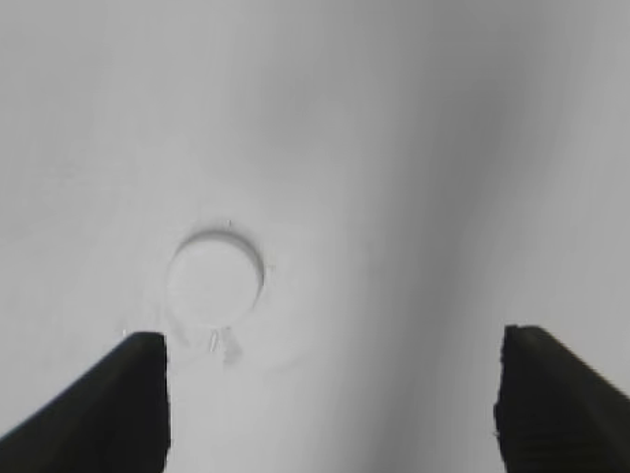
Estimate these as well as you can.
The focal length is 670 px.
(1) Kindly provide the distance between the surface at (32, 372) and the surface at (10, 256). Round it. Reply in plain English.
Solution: That's roughly 5 cm.
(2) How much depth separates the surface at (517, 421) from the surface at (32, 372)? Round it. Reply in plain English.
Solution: 19 cm farther.
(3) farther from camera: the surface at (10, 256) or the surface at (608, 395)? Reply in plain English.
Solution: The surface at (10, 256) sits farther back.
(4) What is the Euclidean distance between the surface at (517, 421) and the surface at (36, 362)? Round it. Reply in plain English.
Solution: Roughly 24 cm in a straight line.
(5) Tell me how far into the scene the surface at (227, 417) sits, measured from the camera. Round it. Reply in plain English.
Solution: Estimated at 30 cm.
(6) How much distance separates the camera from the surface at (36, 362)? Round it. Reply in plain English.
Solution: About 29 cm from the camera.
